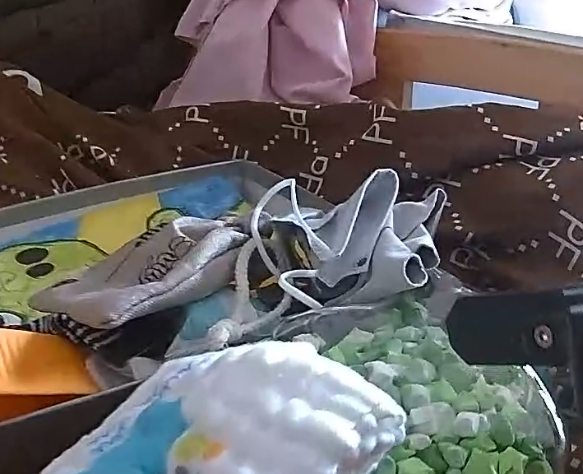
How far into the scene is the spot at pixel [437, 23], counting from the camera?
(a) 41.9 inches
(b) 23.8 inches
b
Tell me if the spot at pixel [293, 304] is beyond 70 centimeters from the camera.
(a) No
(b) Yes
a
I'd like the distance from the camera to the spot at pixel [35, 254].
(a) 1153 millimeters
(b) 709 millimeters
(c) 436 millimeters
c
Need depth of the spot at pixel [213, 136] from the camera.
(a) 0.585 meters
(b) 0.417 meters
a
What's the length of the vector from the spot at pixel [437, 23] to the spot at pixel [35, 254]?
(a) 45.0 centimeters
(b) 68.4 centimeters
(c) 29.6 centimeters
a
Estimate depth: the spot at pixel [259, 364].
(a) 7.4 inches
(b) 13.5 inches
a
